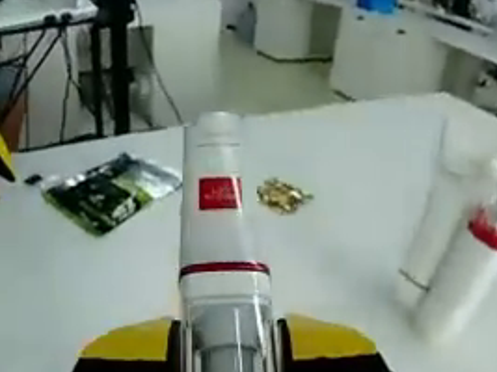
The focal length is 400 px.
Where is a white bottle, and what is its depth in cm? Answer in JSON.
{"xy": [224, 285], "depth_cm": 11.2}
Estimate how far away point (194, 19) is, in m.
2.03
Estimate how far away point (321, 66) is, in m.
3.90
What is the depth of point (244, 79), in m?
3.25
